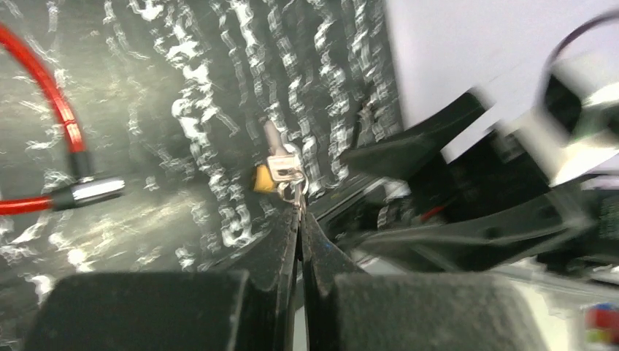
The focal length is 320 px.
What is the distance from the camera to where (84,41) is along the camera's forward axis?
0.315 metres

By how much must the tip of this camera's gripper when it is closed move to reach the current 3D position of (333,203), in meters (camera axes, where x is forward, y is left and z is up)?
(0.435, -0.057, -0.029)

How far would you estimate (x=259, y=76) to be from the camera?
0.465m

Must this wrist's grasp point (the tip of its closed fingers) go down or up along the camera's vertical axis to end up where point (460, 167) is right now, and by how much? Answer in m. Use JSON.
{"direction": "up", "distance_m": 0.026}

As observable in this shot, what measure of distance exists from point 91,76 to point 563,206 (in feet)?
1.344

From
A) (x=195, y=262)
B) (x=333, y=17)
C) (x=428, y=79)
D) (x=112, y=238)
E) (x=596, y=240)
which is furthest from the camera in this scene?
(x=428, y=79)

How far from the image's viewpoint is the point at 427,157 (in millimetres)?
263

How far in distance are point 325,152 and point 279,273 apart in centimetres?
50.1

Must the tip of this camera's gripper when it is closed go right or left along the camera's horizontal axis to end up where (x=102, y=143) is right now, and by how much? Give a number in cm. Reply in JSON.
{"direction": "left", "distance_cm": 20.9}

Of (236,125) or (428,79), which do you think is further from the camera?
(428,79)

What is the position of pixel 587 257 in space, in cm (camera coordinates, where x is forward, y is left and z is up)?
(24.1, -22.0, -6.0)

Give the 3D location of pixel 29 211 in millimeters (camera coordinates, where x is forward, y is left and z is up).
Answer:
(285, 251, -30)

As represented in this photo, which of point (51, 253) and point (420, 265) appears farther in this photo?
point (51, 253)

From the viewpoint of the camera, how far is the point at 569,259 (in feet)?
0.844

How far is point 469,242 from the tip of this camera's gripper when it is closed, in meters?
0.114

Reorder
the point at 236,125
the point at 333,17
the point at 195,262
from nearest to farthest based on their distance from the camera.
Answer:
the point at 195,262, the point at 236,125, the point at 333,17

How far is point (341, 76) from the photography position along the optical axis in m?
0.594

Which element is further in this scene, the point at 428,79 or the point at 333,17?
the point at 428,79

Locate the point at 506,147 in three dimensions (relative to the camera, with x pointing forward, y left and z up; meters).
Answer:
(0.222, -0.144, 0.022)

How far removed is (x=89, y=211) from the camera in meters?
0.322

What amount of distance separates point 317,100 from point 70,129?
1.193 feet

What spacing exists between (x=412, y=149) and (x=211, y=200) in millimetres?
271

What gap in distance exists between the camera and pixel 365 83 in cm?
64.6

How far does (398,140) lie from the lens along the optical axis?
0.806 feet

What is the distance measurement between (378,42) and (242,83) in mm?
372

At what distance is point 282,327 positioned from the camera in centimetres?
6.1

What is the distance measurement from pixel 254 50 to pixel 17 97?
0.280 meters
